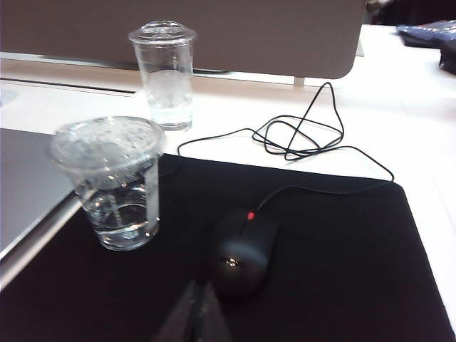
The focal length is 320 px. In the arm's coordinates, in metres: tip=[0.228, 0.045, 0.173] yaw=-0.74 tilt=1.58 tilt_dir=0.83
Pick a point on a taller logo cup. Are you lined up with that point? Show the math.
Taller logo cup: at (164, 71)
Going straight down, the gripper lands: below the picture
Error right in the picture ≈ -0.093 m
Error up in the picture ≈ 0.394 m
Picture right, in the arm's axes = (cos(yaw), sin(yaw)) = (cos(-0.74), sin(-0.74)) = (0.738, -0.674)
Picture up, in the arm's axes = (-sin(yaw), cos(yaw)) = (0.674, 0.738)
Move = error right × picture right + error up × picture up = -0.093 × (0.738, -0.674) + 0.394 × (0.674, 0.738) = (0.197, 0.353) m
Target = tip + move = (0.228, 0.045) + (0.197, 0.353) = (0.425, 0.398) m
Distance to move = √(0.197² + 0.353²) = 0.404 m
Lined up (within 0.02 m)? 0.404 ≥ 0.02, so no
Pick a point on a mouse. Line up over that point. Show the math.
Mouse: at (242, 249)
Going straight down, the gripper lands: below the picture
Error right in the picture ≈ 0.016 m
Error up in the picture ≈ 0.138 m
Picture right, in the arm's axes = (cos(yaw), sin(yaw)) = (cos(-0.74), sin(-0.74)) = (0.738, -0.674)
Picture up, in the arm's axes = (-sin(yaw), cos(yaw)) = (0.674, 0.738)
Move = error right × picture right + error up × picture up = 0.016 × (0.738, -0.674) + 0.138 × (0.674, 0.738) = (0.105, 0.091) m
Target = tip + move = (0.228, 0.045) + (0.105, 0.091) = (0.333, 0.136) m
Distance to move = √(0.105² + 0.091²) = 0.139 m
Already lined up (within 0.02 m)? 0.139 ≥ 0.02, so no
